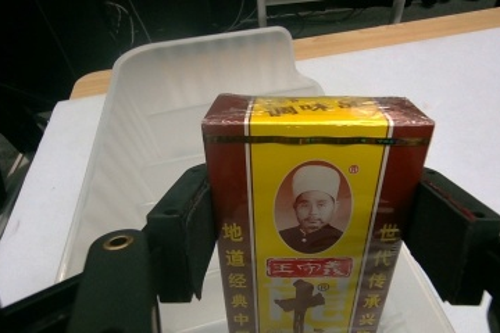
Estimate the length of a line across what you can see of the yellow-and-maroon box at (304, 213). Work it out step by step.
True span: about 5.6 cm
Edge pixels: (214, 213), (407, 213)
Span in pixels = 407 - 214 = 193 px
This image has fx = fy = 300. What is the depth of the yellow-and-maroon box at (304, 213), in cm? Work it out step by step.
Depth = focal length * true span / span in pixels = 300 * 5.6 / 193 = 8.7 cm
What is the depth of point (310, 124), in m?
0.075
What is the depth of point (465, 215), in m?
0.068
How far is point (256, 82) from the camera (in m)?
0.246
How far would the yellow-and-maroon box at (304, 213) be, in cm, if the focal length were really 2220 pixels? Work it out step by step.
Depth = focal length * true span / span in pixels = 2220 * 5.6 / 193 = 64.4 cm
